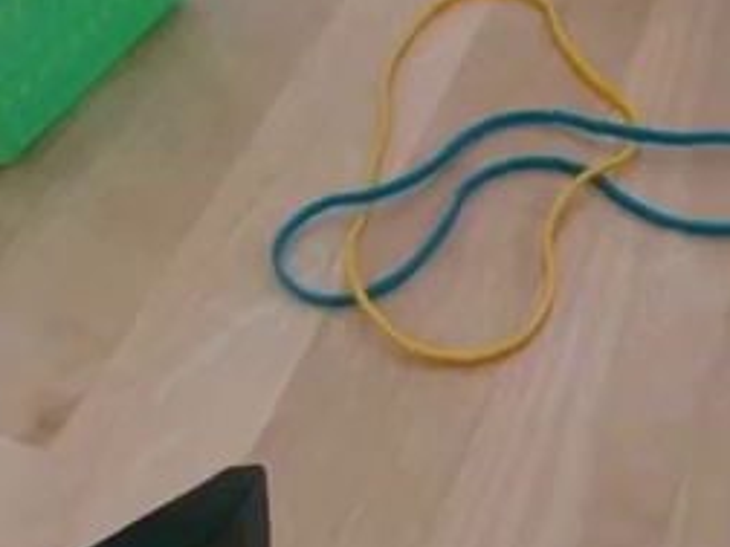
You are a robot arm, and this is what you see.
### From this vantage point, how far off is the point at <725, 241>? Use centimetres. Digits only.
23.6

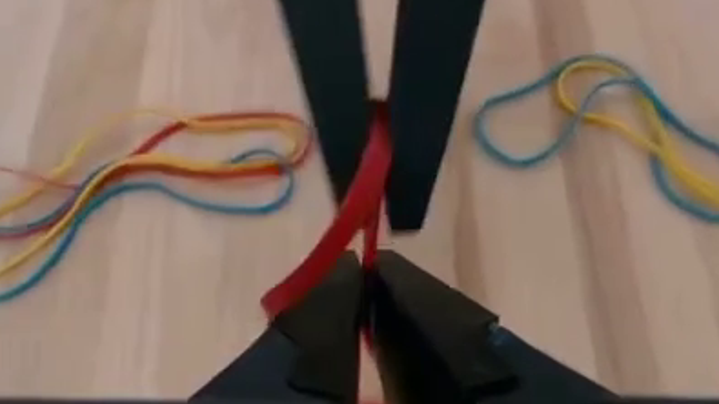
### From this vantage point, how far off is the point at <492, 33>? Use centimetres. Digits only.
28.2

